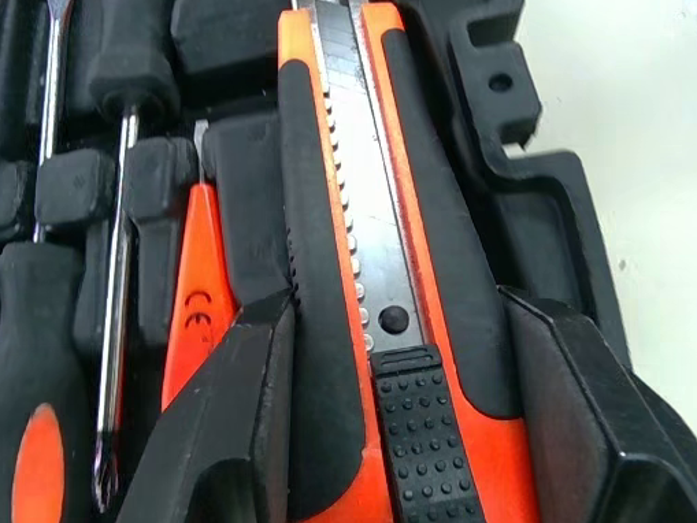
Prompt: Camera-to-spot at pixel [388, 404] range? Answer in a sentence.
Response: Looking through the camera, the spot at pixel [388, 404] is about 9.3 centimeters away.

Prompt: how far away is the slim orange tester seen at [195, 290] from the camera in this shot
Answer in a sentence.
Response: By my estimate, the slim orange tester seen at [195, 290] is 11.2 centimeters from the camera.

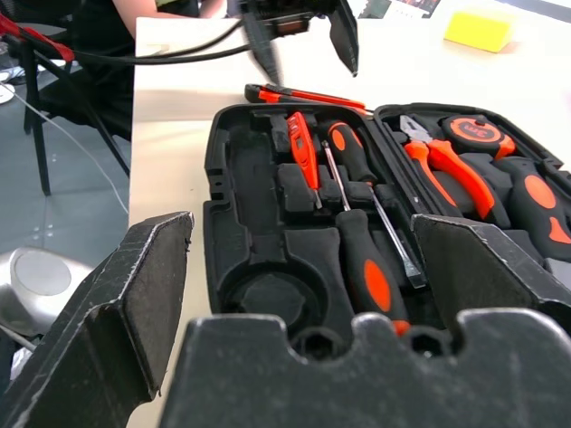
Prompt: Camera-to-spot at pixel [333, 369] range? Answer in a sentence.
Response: Looking through the camera, the spot at pixel [333, 369] is about 4.4 centimeters away.

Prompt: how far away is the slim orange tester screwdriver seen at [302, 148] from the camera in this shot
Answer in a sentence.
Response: By my estimate, the slim orange tester screwdriver seen at [302, 148] is 28.6 centimeters from the camera.

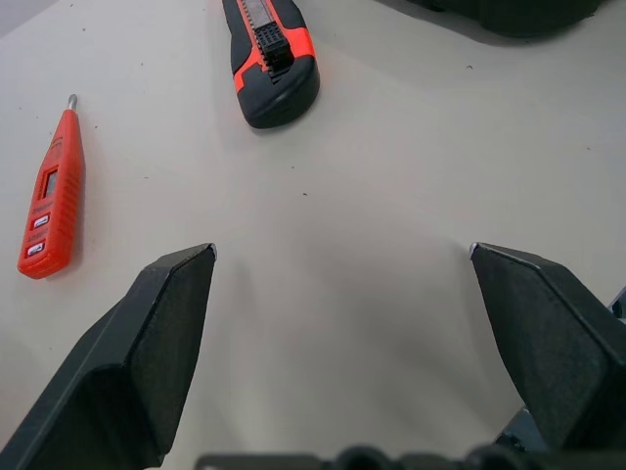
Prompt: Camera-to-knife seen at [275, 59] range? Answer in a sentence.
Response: Looking through the camera, the knife seen at [275, 59] is about 15.8 centimeters away.

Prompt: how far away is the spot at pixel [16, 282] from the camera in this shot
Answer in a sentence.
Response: By my estimate, the spot at pixel [16, 282] is 15.3 centimeters from the camera.

